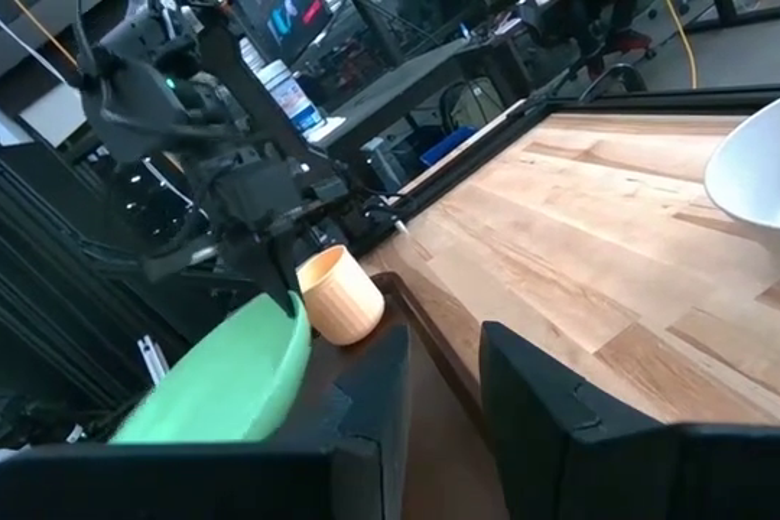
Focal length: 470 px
Looking at this frame, should the TCP go left to align with the white bowl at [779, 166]? Nope
Along the gripper's forward direction, how far do the fingertips have left to the green plate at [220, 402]? 0.245m
Quick one: in the hand's frame, is the green plate up or down from the tool line, and how far? Down 0.207m
Looking at the image, does the cup sit to the right of the end effector? Nope
Given the gripper's current pointing direction, how far ahead of the fingertips is the cup? 0.365m
In the end effector frame, what up/down move lines me up with the white bowl? Up 0.004m
how far is the green plate off the gripper centerline, left or right? Left 0.167m
The white bowl — how far ahead of the fingertips along the approach axis? 0.222m
